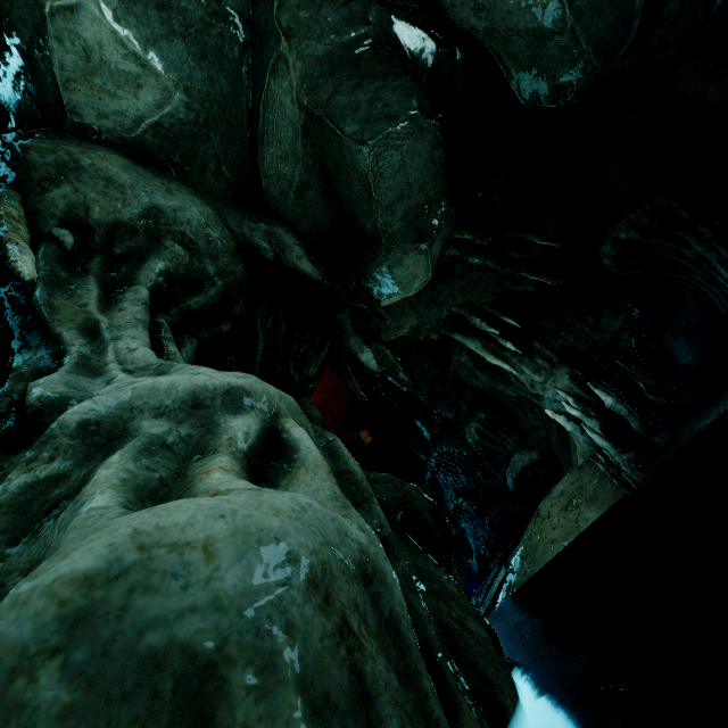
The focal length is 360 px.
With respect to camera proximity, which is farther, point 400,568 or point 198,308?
point 198,308

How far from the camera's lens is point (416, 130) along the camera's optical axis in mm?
4559

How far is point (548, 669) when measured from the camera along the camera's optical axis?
3275mm

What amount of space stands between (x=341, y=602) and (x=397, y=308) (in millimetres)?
7752

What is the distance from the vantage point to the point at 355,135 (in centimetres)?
429

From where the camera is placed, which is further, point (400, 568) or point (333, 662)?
point (400, 568)

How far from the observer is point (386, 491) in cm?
343

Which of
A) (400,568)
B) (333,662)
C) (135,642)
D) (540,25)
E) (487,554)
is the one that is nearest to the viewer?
(135,642)

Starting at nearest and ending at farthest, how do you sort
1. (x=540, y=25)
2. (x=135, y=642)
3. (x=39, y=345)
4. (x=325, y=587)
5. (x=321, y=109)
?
(x=135, y=642), (x=325, y=587), (x=39, y=345), (x=540, y=25), (x=321, y=109)

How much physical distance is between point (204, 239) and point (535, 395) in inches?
316

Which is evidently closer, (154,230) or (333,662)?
(333,662)

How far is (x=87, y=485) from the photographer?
4.02 feet

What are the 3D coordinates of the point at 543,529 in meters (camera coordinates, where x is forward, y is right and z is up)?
(7.13, 3.51, -3.24)

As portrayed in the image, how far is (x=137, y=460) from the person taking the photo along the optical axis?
1336mm

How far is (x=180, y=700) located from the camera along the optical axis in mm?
682

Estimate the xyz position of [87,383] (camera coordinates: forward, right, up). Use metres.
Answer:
(1.90, -1.44, -0.10)

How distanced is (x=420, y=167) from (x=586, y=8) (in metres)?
2.15

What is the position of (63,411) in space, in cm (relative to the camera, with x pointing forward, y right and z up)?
(154, -127, -20)

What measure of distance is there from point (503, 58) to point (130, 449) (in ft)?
17.9

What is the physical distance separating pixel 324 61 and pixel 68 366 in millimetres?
4162

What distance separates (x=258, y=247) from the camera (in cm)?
393

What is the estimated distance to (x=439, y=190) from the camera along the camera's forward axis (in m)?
5.48

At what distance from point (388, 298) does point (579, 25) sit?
4.08 meters
